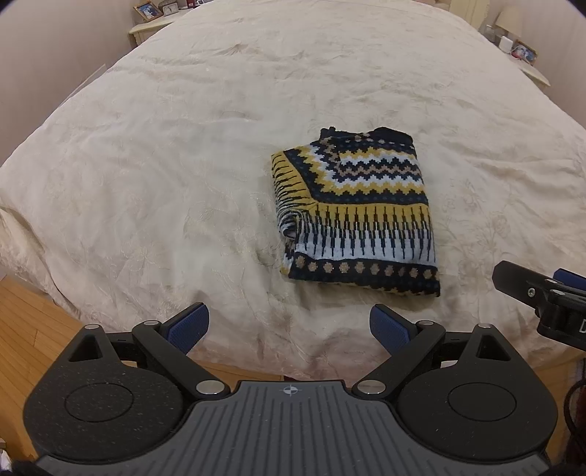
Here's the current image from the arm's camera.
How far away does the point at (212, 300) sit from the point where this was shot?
About 306mm.
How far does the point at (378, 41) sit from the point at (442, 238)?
661mm or so.
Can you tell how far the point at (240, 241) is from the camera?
Its depth is about 338mm.
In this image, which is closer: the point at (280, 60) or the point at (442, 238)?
The point at (442, 238), by the look of it.
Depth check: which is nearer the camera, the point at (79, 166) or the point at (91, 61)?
Going with the point at (79, 166).
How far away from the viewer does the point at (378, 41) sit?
Its depth is about 612mm.
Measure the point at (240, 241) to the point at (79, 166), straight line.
They're about 371mm apart.
